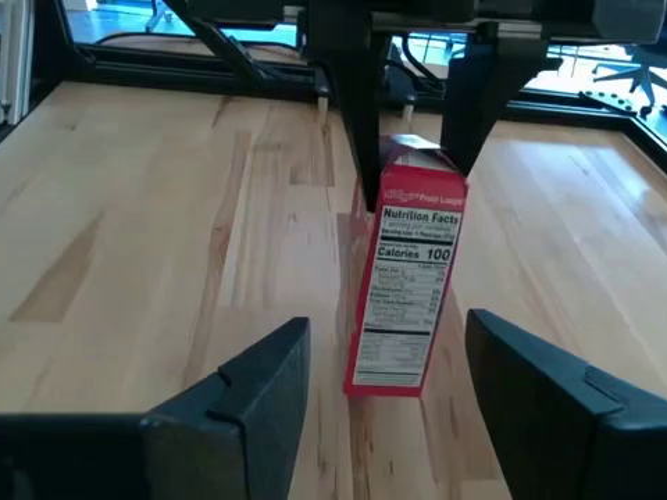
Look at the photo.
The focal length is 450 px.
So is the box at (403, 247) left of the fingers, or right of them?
right
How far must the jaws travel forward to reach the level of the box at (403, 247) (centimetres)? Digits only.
9.5
